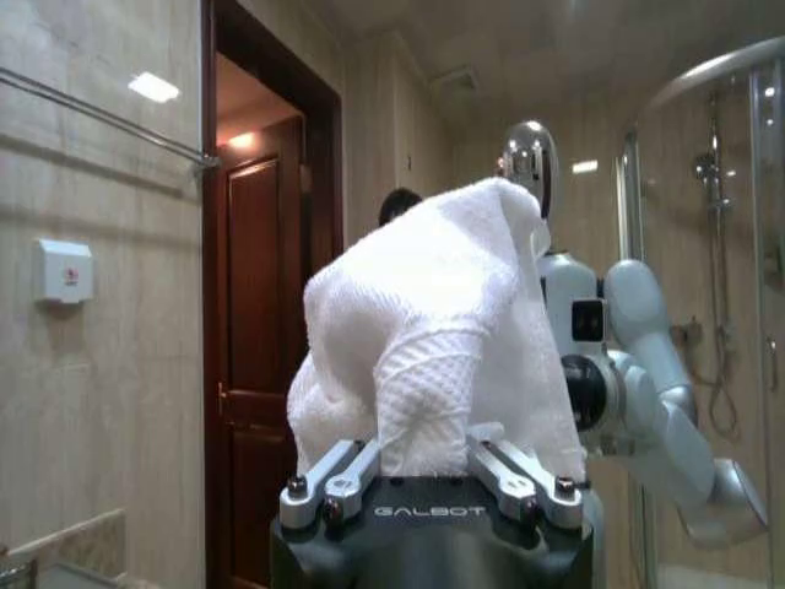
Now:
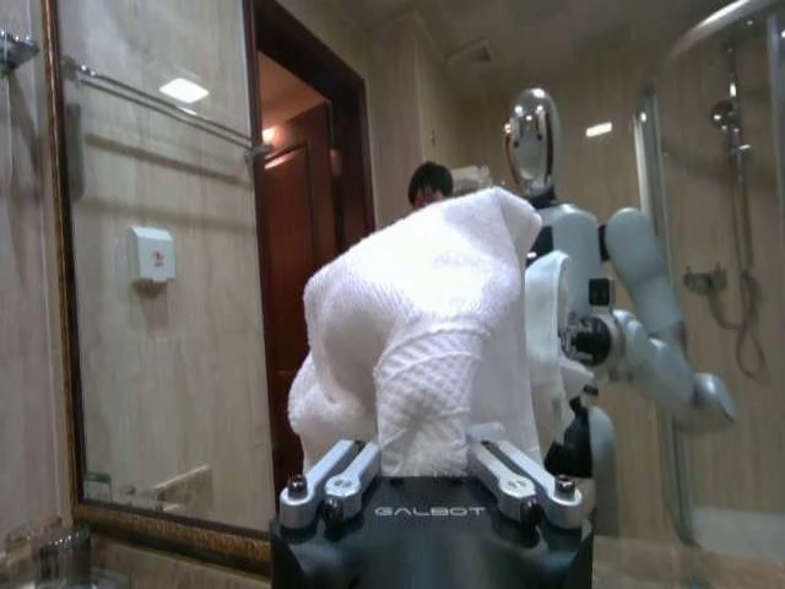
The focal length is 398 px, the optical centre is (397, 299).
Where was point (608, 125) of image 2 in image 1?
[593, 164]
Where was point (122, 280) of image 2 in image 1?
[22, 299]
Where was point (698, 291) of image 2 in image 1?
[674, 343]
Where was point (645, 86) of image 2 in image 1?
[628, 131]
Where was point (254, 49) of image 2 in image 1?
[212, 56]
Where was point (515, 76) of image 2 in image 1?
[499, 107]
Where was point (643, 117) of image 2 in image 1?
[625, 161]
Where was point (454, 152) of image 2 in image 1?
[432, 180]
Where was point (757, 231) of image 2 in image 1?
[734, 287]
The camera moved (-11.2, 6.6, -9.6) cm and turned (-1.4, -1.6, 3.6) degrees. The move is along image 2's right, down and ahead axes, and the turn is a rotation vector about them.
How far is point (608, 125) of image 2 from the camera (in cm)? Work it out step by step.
Same point in image 1: (593, 164)
Lens distortion: small, but non-square pixels can throw off triangulation
Estimated depth ≈ 258.1 cm
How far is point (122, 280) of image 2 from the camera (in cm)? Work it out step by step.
Same point in image 1: (22, 299)
Lens distortion: small
Without the rotation = (22, 299) rotated by (1.4, 1.6, -3.6) degrees = (43, 312)
Parallax in x = 43 - 122 = -79 px
Pixels from centre = 43 - 397 = -354 px
Depth = (focal length · move right - pixels from centre · move ahead) / parallax = (398 · (-11.2) - (-354) · (-9.6)) / (-79) = (-4457.6 - 3398.4) / (-79) = -7856 / (-79) = 99.4 cm
